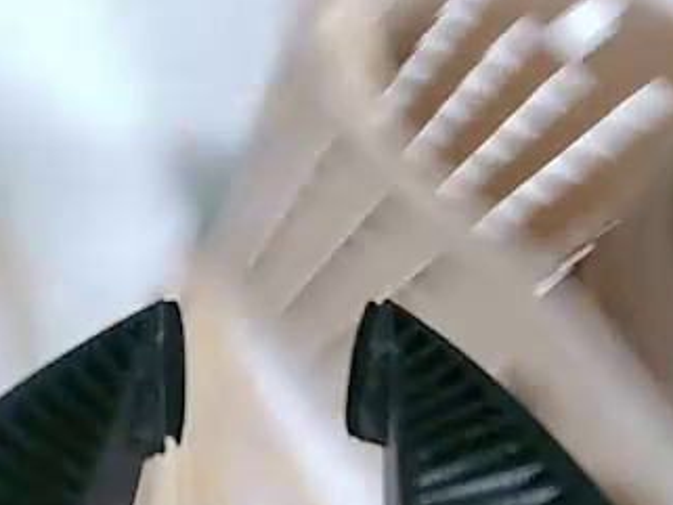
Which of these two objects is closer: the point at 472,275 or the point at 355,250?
the point at 472,275

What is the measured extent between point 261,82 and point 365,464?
0.132m

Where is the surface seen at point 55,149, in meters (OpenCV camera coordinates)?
(-0.091, -0.033, 0.300)

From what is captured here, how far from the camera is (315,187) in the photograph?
212mm

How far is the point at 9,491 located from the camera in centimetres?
9.3

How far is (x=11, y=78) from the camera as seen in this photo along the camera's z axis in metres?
0.304

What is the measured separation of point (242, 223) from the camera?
10.51 inches

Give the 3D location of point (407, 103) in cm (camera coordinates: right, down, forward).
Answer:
(2.2, -4.5, 28.7)

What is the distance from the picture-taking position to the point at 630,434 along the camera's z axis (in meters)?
0.172

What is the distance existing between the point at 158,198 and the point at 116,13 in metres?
0.071

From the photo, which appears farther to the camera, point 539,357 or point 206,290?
point 206,290

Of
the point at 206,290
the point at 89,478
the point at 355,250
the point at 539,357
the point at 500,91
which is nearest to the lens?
the point at 89,478

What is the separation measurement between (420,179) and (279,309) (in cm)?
12.1

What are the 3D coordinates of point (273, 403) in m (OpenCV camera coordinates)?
(-0.019, 0.046, 0.294)

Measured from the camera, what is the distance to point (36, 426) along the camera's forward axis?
10.3cm

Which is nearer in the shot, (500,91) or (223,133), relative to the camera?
(500,91)

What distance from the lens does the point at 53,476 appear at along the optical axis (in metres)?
0.096

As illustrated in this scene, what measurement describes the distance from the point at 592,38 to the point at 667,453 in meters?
0.100

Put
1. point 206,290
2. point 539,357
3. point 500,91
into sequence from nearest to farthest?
point 539,357 → point 500,91 → point 206,290

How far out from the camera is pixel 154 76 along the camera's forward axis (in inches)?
12.50

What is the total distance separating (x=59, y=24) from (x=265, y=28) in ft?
0.238

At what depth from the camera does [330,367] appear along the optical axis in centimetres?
28.5

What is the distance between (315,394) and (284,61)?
138 mm
